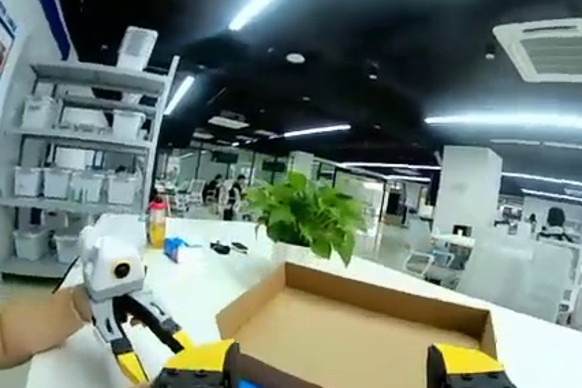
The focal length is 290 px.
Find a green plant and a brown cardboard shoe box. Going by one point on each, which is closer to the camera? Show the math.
Green plant: pixel (303, 212), depth ≈ 76.4 cm
Brown cardboard shoe box: pixel (336, 344), depth ≈ 31.8 cm
Depths: 31.8 < 76.4
Closer to the camera: brown cardboard shoe box
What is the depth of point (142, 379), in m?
0.210
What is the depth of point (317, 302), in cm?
39.4
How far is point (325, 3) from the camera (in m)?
2.034
